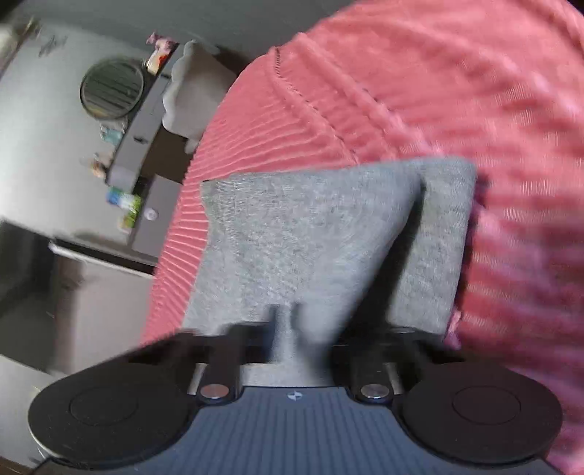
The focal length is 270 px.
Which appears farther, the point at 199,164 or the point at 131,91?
the point at 131,91

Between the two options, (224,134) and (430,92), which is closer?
(430,92)

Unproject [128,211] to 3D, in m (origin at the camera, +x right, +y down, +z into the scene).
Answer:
(-1.003, -0.233, 1.400)

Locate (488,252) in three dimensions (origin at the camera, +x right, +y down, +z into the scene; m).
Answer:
(0.077, 0.001, 0.089)

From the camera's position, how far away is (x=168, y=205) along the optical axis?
1249 millimetres

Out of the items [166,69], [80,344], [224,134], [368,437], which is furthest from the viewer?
[80,344]

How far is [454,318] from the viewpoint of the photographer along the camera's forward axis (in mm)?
96

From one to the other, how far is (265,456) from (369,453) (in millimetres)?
19

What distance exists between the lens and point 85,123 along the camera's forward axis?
45.51 inches

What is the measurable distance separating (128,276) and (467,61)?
1921 mm

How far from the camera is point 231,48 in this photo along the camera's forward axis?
1117 millimetres

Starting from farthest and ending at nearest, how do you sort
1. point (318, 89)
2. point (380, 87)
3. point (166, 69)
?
1. point (166, 69)
2. point (318, 89)
3. point (380, 87)

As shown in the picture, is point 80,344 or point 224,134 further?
point 80,344

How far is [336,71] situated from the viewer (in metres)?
0.190

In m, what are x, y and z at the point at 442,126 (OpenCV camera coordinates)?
(0.073, -0.062, 0.111)

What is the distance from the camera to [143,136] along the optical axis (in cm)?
111.7

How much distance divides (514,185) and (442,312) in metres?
0.061

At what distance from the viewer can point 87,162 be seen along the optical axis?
1.225 m

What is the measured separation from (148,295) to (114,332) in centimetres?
39.2

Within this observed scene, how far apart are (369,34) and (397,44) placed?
52 mm

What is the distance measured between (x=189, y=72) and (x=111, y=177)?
659 mm

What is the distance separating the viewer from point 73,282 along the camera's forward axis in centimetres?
134.0

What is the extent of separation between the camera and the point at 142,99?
3.636 ft
